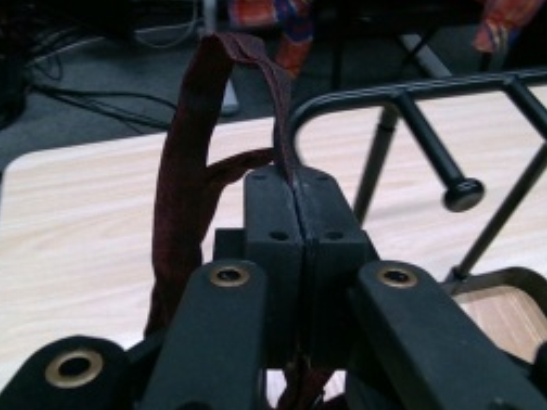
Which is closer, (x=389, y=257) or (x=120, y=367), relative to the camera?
(x=120, y=367)

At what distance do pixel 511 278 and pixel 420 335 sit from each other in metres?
0.30

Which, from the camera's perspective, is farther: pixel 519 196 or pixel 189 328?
pixel 519 196

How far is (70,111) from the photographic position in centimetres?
144.9

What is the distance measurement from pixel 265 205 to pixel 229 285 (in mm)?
27

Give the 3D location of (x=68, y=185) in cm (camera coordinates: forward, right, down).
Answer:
(39.2, -17.4, -1.7)

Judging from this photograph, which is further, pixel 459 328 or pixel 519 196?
pixel 519 196

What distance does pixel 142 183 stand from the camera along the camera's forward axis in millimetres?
399

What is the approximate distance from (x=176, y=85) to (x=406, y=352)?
1.60m

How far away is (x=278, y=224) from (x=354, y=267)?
0.02 meters

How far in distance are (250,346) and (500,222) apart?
0.24 metres

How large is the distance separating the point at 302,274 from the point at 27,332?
0.927 feet

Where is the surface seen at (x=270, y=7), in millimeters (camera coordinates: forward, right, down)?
(1106, -8, -464)

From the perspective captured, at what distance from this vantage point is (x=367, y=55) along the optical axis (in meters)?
1.67

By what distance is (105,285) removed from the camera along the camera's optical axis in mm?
330

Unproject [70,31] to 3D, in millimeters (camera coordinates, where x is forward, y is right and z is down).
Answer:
(1715, -754, -645)

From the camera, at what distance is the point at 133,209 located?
378mm

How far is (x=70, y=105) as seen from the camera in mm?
1471

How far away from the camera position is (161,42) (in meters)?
1.74

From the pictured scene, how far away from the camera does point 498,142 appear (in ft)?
1.49

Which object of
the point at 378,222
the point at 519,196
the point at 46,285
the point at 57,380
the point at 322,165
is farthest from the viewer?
the point at 322,165

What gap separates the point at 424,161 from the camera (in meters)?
0.43

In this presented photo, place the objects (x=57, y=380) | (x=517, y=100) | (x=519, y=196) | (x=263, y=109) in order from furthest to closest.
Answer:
(x=263, y=109) → (x=519, y=196) → (x=517, y=100) → (x=57, y=380)
